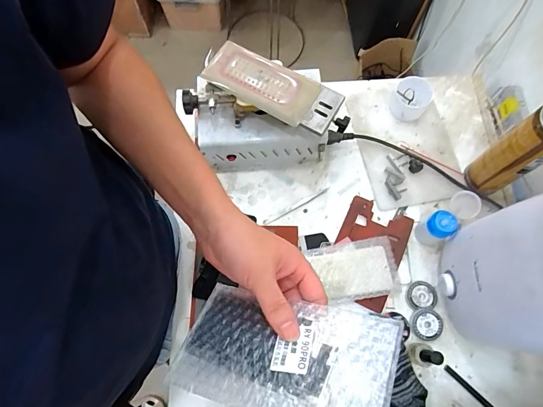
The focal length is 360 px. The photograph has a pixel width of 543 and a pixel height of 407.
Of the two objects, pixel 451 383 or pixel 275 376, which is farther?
pixel 451 383

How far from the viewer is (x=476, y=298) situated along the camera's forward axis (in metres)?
0.481

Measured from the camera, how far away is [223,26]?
1693 millimetres

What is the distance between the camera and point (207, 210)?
324mm

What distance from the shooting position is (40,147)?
0.717 feet

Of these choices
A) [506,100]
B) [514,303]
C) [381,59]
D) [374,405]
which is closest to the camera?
[374,405]

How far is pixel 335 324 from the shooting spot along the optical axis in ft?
0.991

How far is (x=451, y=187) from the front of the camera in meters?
0.637

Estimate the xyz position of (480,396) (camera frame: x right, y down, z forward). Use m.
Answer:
(0.308, 0.285, 0.535)

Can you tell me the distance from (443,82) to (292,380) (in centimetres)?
64.7

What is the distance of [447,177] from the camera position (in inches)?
25.46

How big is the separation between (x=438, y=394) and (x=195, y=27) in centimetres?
172.1

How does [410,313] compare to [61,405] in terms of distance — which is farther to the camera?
[410,313]

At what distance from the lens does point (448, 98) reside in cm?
70.2

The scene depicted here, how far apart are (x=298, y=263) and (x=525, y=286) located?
26.8 cm

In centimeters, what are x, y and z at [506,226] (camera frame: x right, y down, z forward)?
(27.9, 2.8, 43.1)

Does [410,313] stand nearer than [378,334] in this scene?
No

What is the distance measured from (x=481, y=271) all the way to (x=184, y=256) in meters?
0.434

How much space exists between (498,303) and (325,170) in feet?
1.083

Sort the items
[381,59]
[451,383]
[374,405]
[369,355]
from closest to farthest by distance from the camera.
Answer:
1. [374,405]
2. [369,355]
3. [451,383]
4. [381,59]

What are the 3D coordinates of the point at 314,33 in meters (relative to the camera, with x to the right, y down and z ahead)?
(0.203, -0.812, 1.729)

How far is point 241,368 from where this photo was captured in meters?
0.296

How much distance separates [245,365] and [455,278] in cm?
36.7
